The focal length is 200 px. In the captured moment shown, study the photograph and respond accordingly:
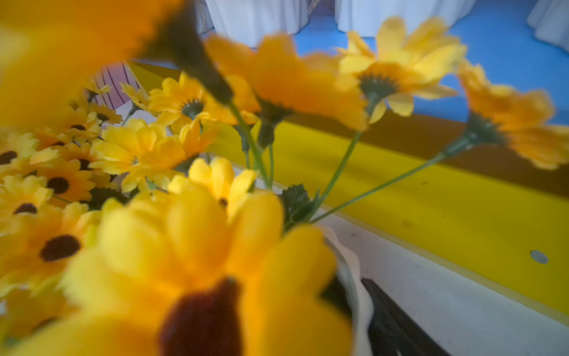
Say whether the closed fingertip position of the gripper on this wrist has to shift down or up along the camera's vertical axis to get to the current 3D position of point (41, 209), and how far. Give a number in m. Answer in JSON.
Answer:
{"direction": "up", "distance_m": 0.037}

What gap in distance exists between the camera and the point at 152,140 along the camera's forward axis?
112 millimetres

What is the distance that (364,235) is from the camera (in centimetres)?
20.3

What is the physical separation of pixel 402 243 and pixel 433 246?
23 millimetres

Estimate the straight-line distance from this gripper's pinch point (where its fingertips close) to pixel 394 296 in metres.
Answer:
0.131

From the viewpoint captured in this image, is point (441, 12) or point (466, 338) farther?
point (466, 338)

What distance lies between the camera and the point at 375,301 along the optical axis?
7.7 cm

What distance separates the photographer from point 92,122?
0.189 m

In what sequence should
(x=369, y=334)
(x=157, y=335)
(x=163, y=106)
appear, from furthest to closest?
1. (x=163, y=106)
2. (x=369, y=334)
3. (x=157, y=335)

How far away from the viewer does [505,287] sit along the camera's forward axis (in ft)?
0.515

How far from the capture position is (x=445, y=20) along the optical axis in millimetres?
124

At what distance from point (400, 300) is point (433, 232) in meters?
0.065

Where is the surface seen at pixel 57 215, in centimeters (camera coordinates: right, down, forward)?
(-10.2, 1.6, 9.3)

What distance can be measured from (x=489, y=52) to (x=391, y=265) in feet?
0.518

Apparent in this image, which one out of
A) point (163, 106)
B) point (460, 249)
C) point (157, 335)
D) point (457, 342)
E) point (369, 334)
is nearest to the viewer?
point (157, 335)

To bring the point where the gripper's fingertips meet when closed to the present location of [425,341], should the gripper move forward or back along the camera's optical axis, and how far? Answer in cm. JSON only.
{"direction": "back", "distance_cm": 3.6}

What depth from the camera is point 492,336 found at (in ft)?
0.476

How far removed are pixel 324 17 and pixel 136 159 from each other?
0.183 meters

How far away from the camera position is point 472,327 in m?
0.150

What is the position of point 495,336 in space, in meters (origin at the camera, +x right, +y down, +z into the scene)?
(0.159, 0.107, 0.145)

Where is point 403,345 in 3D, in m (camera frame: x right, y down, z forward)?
(0.040, 0.049, 0.062)

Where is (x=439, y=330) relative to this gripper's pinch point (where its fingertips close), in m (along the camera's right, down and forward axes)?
(0.124, 0.058, 0.057)

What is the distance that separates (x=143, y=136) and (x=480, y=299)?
0.266 meters

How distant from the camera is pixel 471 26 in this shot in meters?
0.123

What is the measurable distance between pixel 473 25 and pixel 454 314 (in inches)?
7.52

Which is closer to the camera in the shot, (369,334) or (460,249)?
(369,334)

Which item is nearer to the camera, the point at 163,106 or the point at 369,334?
the point at 369,334
